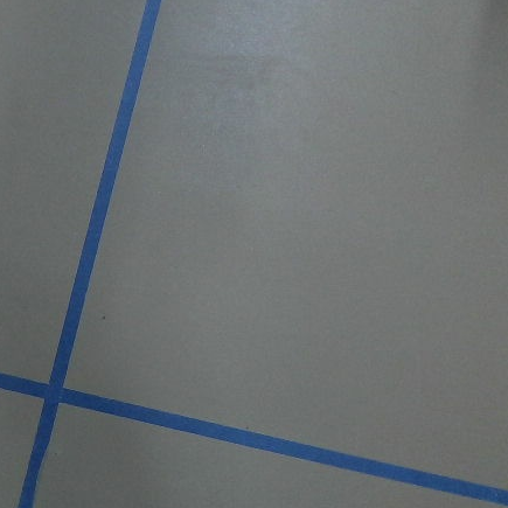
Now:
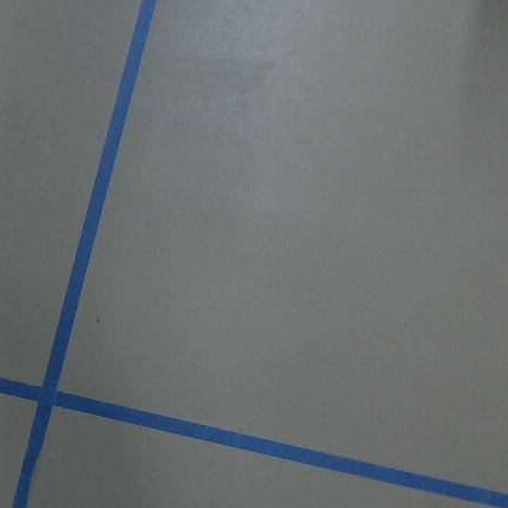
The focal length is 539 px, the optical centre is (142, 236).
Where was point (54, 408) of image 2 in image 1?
[60, 405]
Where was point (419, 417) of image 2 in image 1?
[428, 415]
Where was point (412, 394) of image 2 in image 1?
[420, 392]
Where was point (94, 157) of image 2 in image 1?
[100, 154]
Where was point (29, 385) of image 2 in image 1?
[36, 383]
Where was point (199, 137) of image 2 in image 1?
[205, 134]
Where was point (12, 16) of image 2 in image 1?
[18, 14]
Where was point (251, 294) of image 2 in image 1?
[258, 292]
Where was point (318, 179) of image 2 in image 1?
[325, 176]
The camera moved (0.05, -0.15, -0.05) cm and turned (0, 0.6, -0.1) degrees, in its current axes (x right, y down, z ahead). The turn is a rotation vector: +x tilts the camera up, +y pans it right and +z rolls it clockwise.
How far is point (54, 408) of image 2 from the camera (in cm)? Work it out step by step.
Same point in image 1: (60, 405)
Lens distortion: small
Corrected for the turn = (60, 405) rotated by (0, -0.6, 0.1) degrees = (54, 405)
Disparity in y = 405 - 408 = -3 px, too small to triangulate
Depth by eye ≈ 36.7 cm
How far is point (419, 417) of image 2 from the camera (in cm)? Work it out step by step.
Same point in image 1: (428, 415)
Lens distortion: small
Corrected for the turn = (428, 415) rotated by (0, -0.6, 0.1) degrees = (420, 415)
Disparity in y = 415 - 417 = -2 px, too small to triangulate
Depth by eye ≈ 37.2 cm
